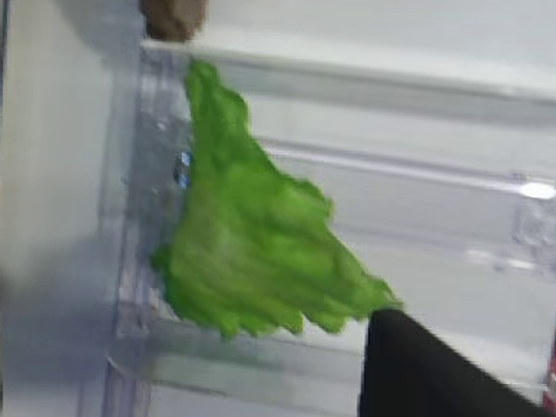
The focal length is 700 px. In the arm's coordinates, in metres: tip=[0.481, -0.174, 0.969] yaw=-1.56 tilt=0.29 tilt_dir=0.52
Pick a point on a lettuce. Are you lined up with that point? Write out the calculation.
Lettuce: at (254, 262)
Going straight down, the gripper lands at: (228, 244)
Error right in the image ≈ 0.008 m
Error up in the image ≈ -0.006 m
Image right, in the arm's axes = (cos(yaw), sin(yaw)) = (cos(-1.56), sin(-1.56)) = (0.011, -1.000)
Image up, in the arm's axes = (-sin(yaw), cos(yaw)) = (1.000, 0.011)
Move = error right × image right + error up × image up = 0.008 × (0.011, -1.000) + (-0.006) × (1.000, 0.011) = (-0.006, -0.008) m
Goal = tip + move = (0.481, -0.174) + (-0.006, -0.008) = (0.475, -0.182) m
Distance to move = √((-0.006)² + (-0.008)²) = 0.010 m
Lined up (within 0.02 m)? 0.010 < 0.02, so yes
